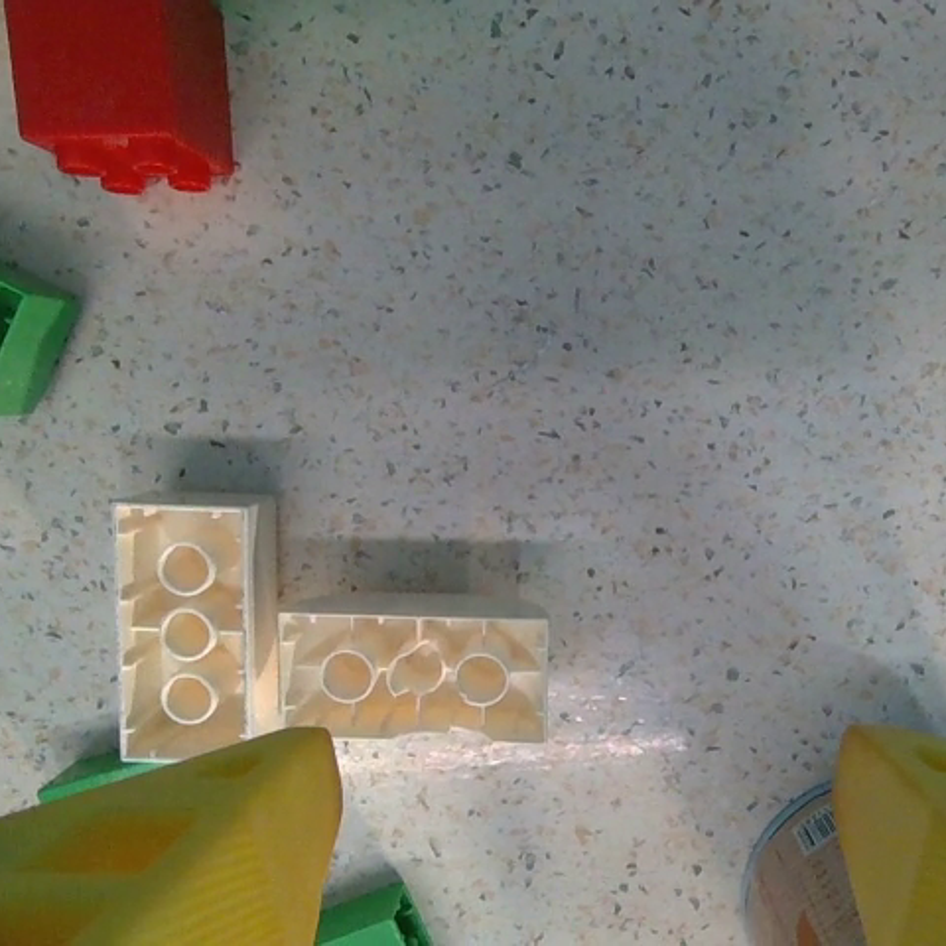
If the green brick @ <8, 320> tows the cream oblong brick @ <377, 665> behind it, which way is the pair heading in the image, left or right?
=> left
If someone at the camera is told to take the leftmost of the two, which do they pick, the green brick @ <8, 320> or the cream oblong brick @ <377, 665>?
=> the green brick
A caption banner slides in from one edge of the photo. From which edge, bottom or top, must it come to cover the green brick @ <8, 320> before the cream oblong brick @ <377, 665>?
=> top
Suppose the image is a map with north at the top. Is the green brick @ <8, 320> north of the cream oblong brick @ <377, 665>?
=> yes
